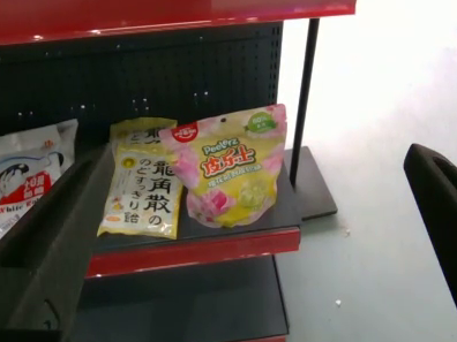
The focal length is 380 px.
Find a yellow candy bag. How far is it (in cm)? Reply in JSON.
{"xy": [225, 149], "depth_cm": 53.2}
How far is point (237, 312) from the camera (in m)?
0.936
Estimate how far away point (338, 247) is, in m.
1.189
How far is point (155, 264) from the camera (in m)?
0.626
